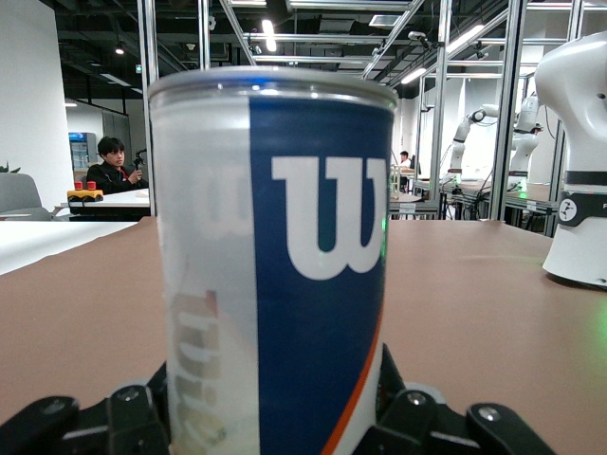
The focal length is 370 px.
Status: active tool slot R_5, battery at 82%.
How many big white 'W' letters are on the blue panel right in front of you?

One

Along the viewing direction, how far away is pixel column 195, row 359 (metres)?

Around 0.098 metres.

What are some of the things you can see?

A Wilson can, white robot arms, a seated person, metal frames

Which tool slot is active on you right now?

R_5

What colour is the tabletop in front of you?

Brown

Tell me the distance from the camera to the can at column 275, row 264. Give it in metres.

That's 0.089 metres.

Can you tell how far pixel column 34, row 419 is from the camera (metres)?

Somewhere near 0.097 metres.

